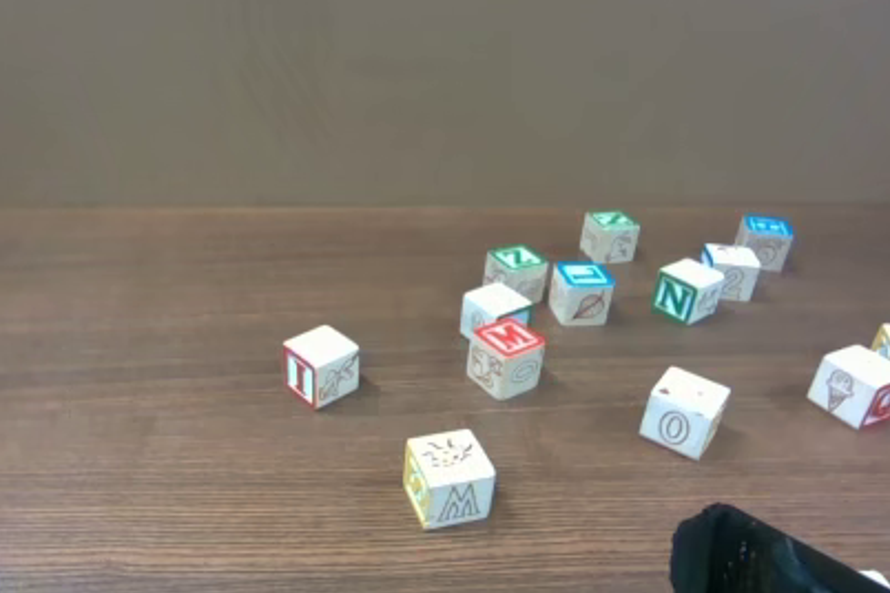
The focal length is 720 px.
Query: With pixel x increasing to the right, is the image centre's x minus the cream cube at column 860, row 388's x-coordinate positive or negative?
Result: negative
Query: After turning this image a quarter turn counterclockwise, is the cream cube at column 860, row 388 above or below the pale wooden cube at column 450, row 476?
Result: above
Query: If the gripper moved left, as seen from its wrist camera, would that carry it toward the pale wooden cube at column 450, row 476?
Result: no
